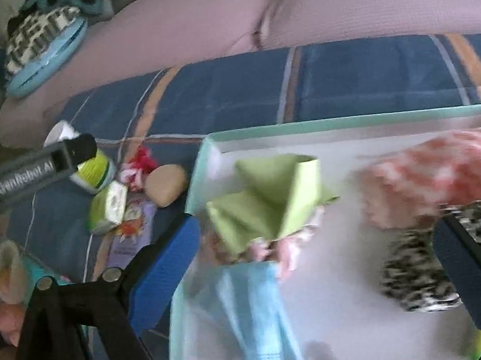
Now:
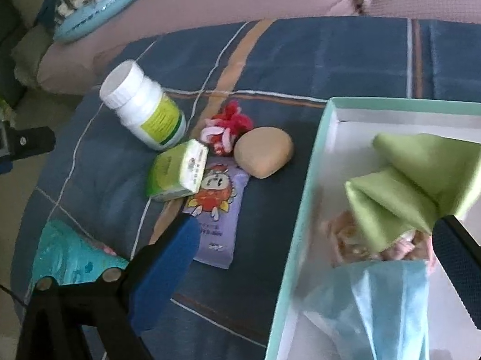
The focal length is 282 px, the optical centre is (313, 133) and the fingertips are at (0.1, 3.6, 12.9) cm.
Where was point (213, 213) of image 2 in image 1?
[132, 238]
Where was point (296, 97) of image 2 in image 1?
[191, 136]
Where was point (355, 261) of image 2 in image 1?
[225, 265]
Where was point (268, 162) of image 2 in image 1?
[167, 193]
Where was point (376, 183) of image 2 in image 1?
[234, 201]
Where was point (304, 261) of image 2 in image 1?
[195, 269]
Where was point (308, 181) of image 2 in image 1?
[189, 206]
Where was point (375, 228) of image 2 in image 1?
[232, 237]
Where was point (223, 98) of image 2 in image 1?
[139, 143]
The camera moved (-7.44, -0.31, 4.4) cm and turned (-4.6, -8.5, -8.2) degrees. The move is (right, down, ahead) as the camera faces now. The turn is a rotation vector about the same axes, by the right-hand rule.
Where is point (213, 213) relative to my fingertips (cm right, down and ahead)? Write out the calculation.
Same point in image 1: (132, 238)
Lens distortion: too large to triangulate
Estimated depth ≈ 20.5 cm
Right of the camera ≈ -7.9 cm
Down from the camera ≈ 6.3 cm
Offset = (right, down, depth) - fingertips = (-7.9, 6.3, 20.5) - (0.1, 3.6, 12.9) = (-8.0, 2.7, 7.6) cm
Between the fingers? no
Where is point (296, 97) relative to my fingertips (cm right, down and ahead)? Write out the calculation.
Same point in image 1: (191, 136)
Lens distortion: too large to triangulate
Estimated depth ≈ 27.1 cm
Right of the camera = (x - centre x) × depth / focal length = (296 - 313) × 27.1 / 282 = -1.6 cm
Down from the camera = (y - centre y) × depth / focal length = (97 - 133) × 27.1 / 282 = -3.5 cm
Offset = (right, down, depth) - fingertips = (-1.6, -3.5, 27.1) - (0.1, 3.6, 12.9) = (-1.7, -7.1, 14.2) cm
Between the fingers? no
